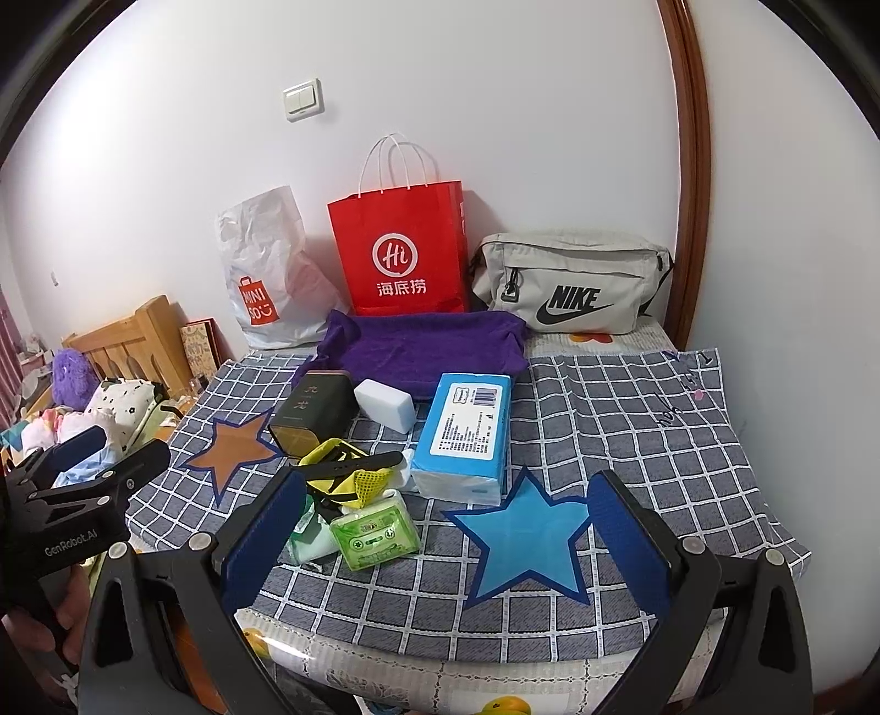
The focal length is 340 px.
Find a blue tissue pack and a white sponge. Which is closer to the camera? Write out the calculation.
Blue tissue pack: pixel (460, 460), depth ≈ 32.6 cm
White sponge: pixel (386, 406), depth ≈ 42.1 cm
Depths: 32.6 < 42.1
Closer: blue tissue pack
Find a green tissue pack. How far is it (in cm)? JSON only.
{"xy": [380, 532], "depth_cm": 28.7}
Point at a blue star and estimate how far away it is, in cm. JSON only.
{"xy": [527, 537], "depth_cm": 30.0}
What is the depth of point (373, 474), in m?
0.33
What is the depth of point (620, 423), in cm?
40.0
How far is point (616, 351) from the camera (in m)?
0.54
